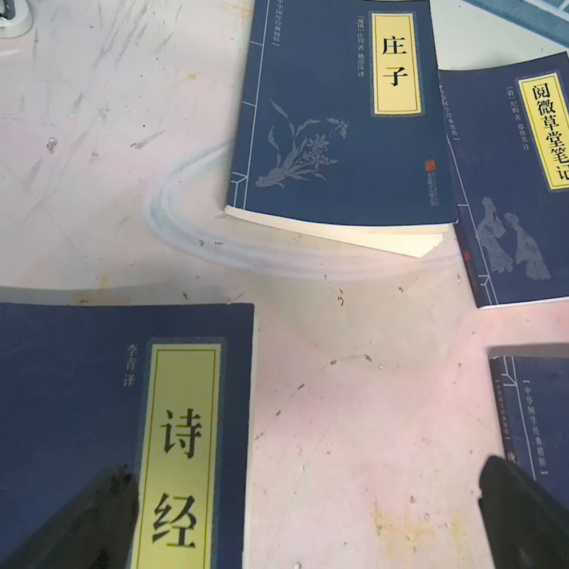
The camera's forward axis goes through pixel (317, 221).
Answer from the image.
<question>What is the position of the dark blue book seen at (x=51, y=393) relative to the gripper's fingertip point, as x, y, z in centimeters with camera axes x right, y down, z forward?</question>
<answer>(-10.2, 0.3, 5.7)</answer>
